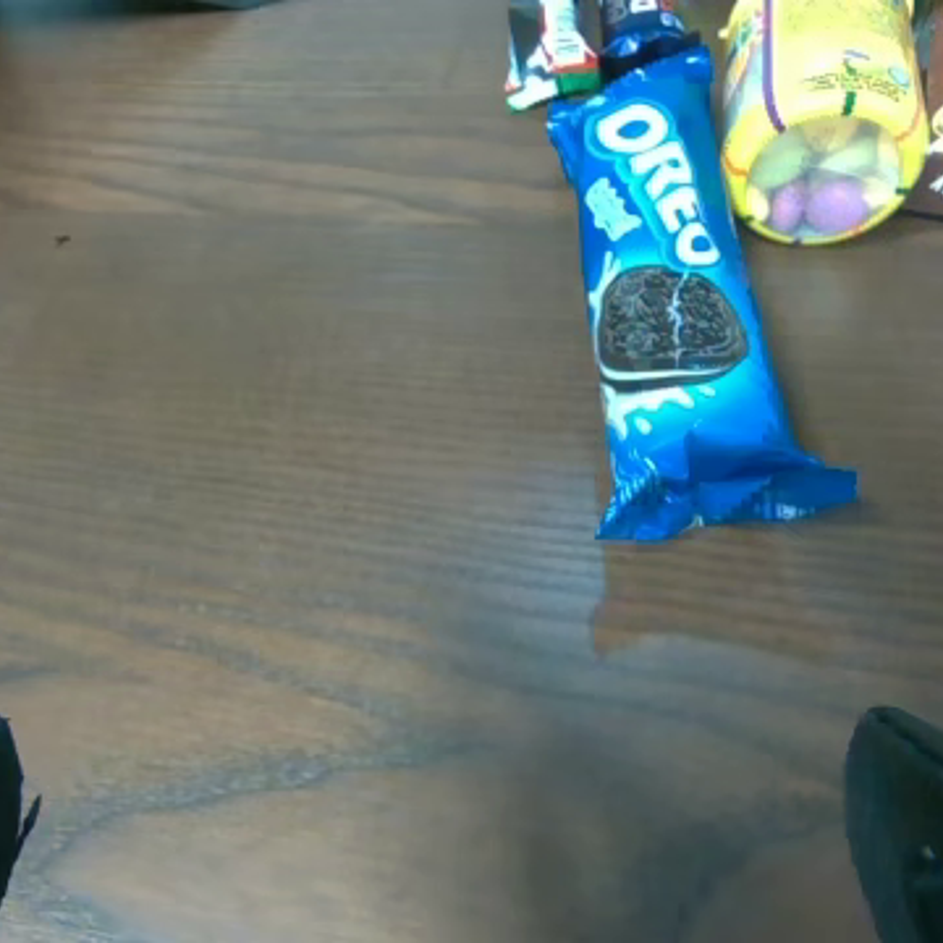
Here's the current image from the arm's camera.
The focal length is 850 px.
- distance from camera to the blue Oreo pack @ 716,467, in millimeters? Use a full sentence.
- The estimated depth of the blue Oreo pack @ 716,467 from the camera is 196 mm.
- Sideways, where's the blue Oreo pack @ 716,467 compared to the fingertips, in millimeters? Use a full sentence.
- The TCP must translate sideways to align with the blue Oreo pack @ 716,467, by 68 mm to the right.
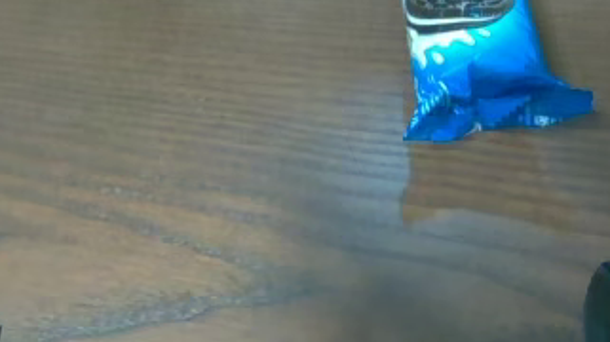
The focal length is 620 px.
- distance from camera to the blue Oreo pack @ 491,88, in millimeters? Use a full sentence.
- The estimated depth of the blue Oreo pack @ 491,88 from the camera is 197 mm.
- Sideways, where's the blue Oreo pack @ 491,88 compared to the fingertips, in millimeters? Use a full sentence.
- The TCP must translate sideways to align with the blue Oreo pack @ 491,88, by 68 mm to the right.
